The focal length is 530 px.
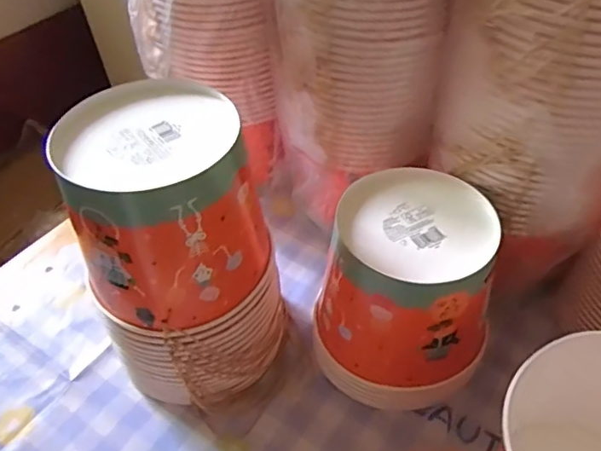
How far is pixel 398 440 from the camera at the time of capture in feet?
1.589

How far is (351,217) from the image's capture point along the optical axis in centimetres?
44.1

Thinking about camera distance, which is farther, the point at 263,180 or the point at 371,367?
the point at 263,180

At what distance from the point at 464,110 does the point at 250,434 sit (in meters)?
0.342

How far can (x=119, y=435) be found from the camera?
48.9cm

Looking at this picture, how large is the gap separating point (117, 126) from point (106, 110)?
2.0 cm

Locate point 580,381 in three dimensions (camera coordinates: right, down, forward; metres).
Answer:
(0.234, 0.131, 0.437)

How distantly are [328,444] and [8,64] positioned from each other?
929 millimetres

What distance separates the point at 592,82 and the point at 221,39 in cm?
33.0

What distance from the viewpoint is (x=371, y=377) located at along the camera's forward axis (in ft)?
1.546

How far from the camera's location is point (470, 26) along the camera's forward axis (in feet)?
1.285

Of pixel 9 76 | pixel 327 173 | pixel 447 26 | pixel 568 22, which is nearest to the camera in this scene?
pixel 568 22

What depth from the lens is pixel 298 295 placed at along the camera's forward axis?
1.960 ft

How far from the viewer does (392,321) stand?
1.348 feet

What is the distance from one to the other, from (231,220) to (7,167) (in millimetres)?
856

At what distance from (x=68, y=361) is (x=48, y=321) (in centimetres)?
6.1

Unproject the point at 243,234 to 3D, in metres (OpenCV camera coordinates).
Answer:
(-0.043, 0.007, 0.401)

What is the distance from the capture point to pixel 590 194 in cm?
41.0

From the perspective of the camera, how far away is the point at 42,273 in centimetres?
62.3

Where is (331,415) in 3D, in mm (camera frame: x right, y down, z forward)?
(29, 180, 500)

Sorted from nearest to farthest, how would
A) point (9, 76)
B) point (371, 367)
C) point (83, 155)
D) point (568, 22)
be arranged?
1. point (568, 22)
2. point (83, 155)
3. point (371, 367)
4. point (9, 76)

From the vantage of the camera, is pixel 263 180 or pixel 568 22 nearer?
pixel 568 22

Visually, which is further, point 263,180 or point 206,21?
point 263,180
